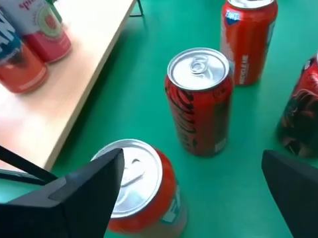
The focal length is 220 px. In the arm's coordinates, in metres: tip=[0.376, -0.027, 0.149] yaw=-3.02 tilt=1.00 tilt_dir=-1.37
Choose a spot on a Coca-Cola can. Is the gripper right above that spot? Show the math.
Coca-Cola can: at (200, 99)
Going straight down, the gripper lands at: (201, 223)
Offset right in the picture ≈ 0.008 m
Offset up in the picture ≈ 0.072 m
Picture right, in the arm's axes = (cos(yaw), sin(yaw)) = (cos(-3.02), sin(-3.02)) = (-0.993, -0.121)
Picture up, in the arm's axes = (-sin(yaw), cos(yaw)) = (0.121, -0.993)
Move = offset right × picture right + offset up × picture up = 0.008 × (-0.993, -0.121) + 0.072 × (0.121, -0.993) = (0.001, -0.072) m
Target = tip + move = (0.376, -0.027) + (0.001, -0.072) = (0.377, -0.099) m
Length of the move = √(0.001² + (-0.072)²) = 0.072 m
Lined up (within 0.02 m)? 0.072 ≥ 0.02, so no
